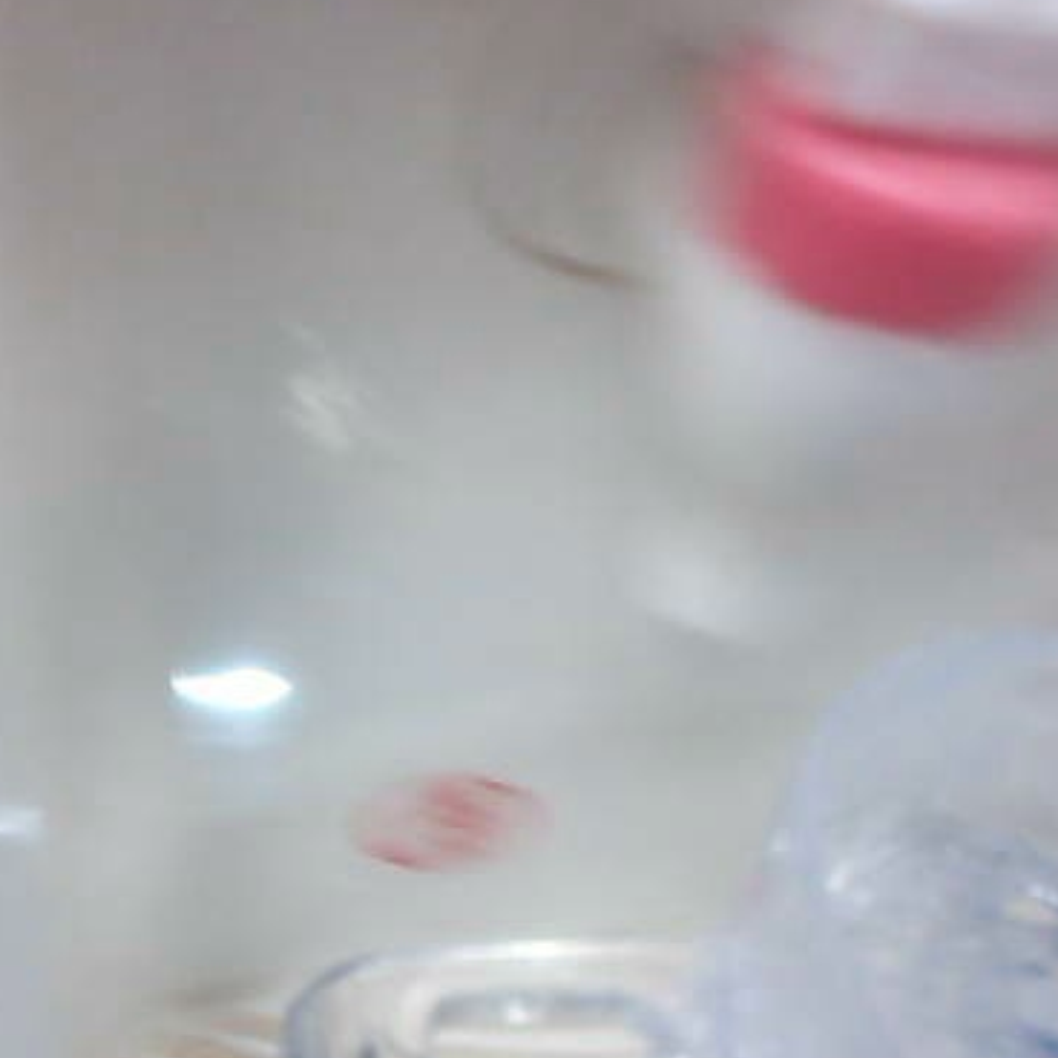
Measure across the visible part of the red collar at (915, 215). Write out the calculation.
Physical size: about 1.2 cm
Edges: (884, 330), (938, 133)
Size in pixels = sqrt((938 - 884)^2 + (330 - 133)^2) = 204 px
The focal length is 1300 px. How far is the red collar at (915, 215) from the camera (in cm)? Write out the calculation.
Distance = focal length * physical size / size in pixels = 1300 * 1.2 / 204 = 7.6 cm
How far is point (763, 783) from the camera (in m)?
0.220
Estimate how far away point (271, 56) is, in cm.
11.8
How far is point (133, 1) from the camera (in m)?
0.113
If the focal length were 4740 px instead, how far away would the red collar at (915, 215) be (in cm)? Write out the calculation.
Distance = focal length * physical size / size in pixels = 4740 * 1.2 / 204 = 27.9 cm
